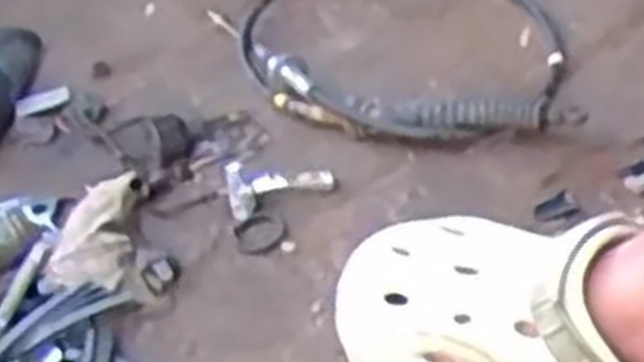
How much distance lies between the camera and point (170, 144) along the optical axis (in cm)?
74.0

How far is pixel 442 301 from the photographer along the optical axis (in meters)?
0.559

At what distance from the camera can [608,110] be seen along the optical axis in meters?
0.731

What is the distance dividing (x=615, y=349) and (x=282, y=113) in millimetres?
313

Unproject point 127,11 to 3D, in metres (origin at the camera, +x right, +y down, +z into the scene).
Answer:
(-0.135, -0.119, 0.850)

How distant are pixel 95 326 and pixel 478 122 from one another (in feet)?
0.811

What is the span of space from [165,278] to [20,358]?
0.308 feet

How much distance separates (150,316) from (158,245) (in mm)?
45

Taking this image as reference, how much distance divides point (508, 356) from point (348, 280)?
9.5 cm

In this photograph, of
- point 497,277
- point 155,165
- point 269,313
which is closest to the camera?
point 497,277

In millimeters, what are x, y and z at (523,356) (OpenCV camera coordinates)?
(89, 78, 529)

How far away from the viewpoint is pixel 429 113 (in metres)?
0.720

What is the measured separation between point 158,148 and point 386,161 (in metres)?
0.138

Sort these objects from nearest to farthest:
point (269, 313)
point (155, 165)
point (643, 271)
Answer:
point (643, 271), point (269, 313), point (155, 165)

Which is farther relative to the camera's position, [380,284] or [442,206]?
[442,206]

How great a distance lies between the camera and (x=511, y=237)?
1.891 ft

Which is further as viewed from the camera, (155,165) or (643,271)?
(155,165)

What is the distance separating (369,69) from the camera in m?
0.781

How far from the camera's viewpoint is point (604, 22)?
80.5 centimetres

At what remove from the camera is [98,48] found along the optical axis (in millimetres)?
816

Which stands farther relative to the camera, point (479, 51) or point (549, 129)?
point (479, 51)

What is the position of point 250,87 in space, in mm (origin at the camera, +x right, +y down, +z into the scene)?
(-46, -60, 774)

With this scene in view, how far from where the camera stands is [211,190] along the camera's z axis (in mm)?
709
